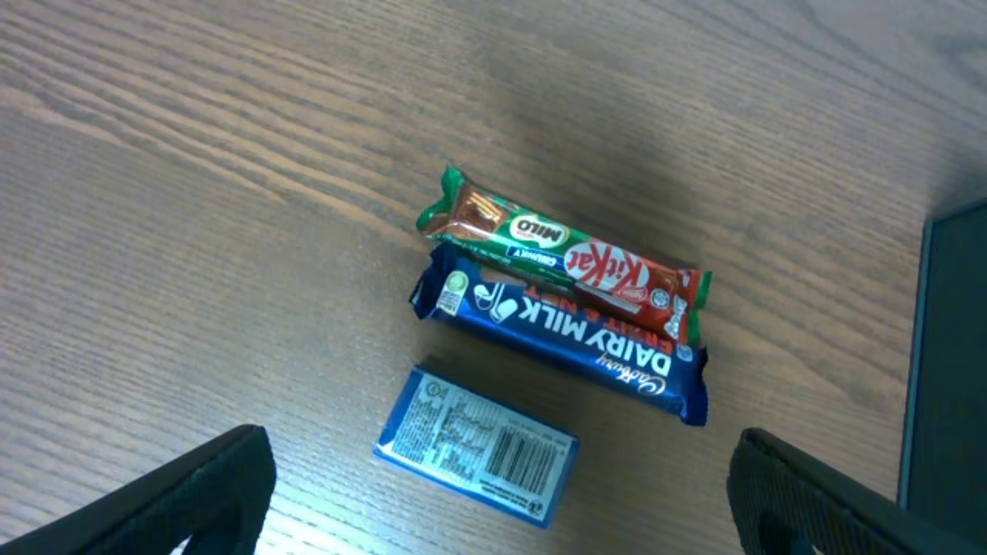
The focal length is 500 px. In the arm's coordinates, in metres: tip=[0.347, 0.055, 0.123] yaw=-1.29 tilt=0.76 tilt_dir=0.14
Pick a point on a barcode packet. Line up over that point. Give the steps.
Barcode packet: pixel (488, 452)
Where the gripper would land: (456, 440)
Gap right in the picture ≈ 0.012 m
Gap up in the picture ≈ -0.004 m
Picture right, in the arm's axes = (cos(yaw), sin(yaw)) = (cos(-1.29), sin(-1.29)) = (0.277, -0.961)
Picture up, in the arm's axes = (-sin(yaw), cos(yaw)) = (0.961, 0.277)
Move = gap right × picture right + gap up × picture up = 0.012 × (0.277, -0.961) + (-0.004) × (0.961, 0.277) = (-0.001, -0.013) m
Target = tip + move = (0.347, 0.055) + (-0.001, -0.013) = (0.346, 0.042) m
Length of the move = √((-0.001)² + (-0.013)²) = 0.013 m
Lined up to begin with (within 0.02 m)? 0.013 < 0.02, so yes
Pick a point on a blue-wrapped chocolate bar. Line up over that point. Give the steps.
Blue-wrapped chocolate bar: pixel (464, 295)
Where the gripper would land: (456, 440)
Gap right in the picture ≈ 0.002 m
Gap up in the picture ≈ 0.062 m
Picture right, in the arm's axes = (cos(yaw), sin(yaw)) = (cos(-1.29), sin(-1.29)) = (0.277, -0.961)
Picture up, in the arm's axes = (-sin(yaw), cos(yaw)) = (0.961, 0.277)
Move = gap right × picture right + gap up × picture up = 0.002 × (0.277, -0.961) + 0.062 × (0.961, 0.277) = (0.060, 0.015) m
Target = tip + move = (0.347, 0.055) + (0.060, 0.015) = (0.407, 0.070) m
Length of the move = √(0.060² + 0.015²) = 0.062 m
Lined up to begin with (within 0.02 m)? 0.062 ≥ 0.02, so no
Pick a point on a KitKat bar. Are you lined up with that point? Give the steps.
KitKat bar: pixel (653, 293)
Where the gripper would land: (456, 440)
Gap right in the picture ≈ 0.088 m
Gap up in the picture ≈ 0.065 m
Picture right, in the arm's axes = (cos(yaw), sin(yaw)) = (cos(-1.29), sin(-1.29)) = (0.277, -0.961)
Picture up, in the arm's axes = (-sin(yaw), cos(yaw)) = (0.961, 0.277)
Move = gap right × picture right + gap up × picture up = 0.088 × (0.277, -0.961) + 0.065 × (0.961, 0.277) = (0.087, -0.067) m
Target = tip + move = (0.347, 0.055) + (0.087, -0.067) = (0.434, -0.012) m
Length of the move = √(0.087² + (-0.067)²) = 0.110 m
Lined up (within 0.02 m)? 0.110 ≥ 0.02, so no
